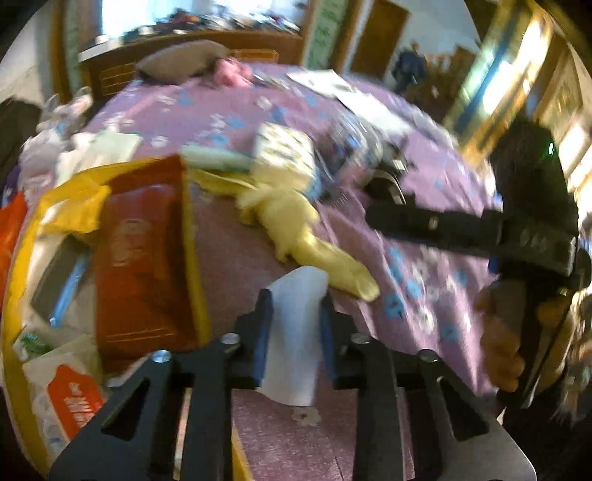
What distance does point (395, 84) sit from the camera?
2.46 metres

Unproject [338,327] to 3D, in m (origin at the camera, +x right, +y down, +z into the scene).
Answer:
(0.019, 0.035, 0.089)

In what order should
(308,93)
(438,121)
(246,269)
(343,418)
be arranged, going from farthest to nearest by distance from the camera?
(438,121) > (308,93) > (246,269) > (343,418)

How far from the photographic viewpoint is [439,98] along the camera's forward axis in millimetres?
2335

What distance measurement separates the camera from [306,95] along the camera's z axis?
424 mm

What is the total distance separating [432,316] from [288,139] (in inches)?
8.95

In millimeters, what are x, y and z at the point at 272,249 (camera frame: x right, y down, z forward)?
(-18, 7, 197)

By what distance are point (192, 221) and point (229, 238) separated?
1.61 inches

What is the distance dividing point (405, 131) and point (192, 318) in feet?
1.78

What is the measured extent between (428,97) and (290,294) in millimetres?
3792

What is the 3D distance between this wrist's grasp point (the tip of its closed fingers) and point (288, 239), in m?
0.06

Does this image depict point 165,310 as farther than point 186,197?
No

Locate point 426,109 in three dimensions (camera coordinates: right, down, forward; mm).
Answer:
(1932, -1932, 2488)

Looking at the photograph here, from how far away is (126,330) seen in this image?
100 millimetres

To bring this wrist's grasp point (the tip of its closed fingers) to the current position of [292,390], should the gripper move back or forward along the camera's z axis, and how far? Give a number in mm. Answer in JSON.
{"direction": "back", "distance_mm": 32}

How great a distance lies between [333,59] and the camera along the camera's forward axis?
3.294 ft

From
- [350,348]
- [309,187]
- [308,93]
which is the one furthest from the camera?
[308,93]

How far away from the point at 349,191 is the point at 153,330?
228 millimetres

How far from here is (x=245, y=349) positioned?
77 millimetres

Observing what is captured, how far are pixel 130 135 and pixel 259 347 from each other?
32.0 cm

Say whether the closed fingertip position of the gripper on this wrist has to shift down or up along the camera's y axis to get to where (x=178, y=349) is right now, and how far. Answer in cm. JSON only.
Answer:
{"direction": "down", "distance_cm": 2.5}

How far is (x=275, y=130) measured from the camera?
0.690ft

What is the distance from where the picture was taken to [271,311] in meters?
0.10

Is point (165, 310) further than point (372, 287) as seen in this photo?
No

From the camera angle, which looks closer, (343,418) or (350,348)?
(350,348)

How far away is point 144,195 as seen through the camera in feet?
0.49

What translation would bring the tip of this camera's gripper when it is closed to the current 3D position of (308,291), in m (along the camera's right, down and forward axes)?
(0.008, -0.009, -0.012)
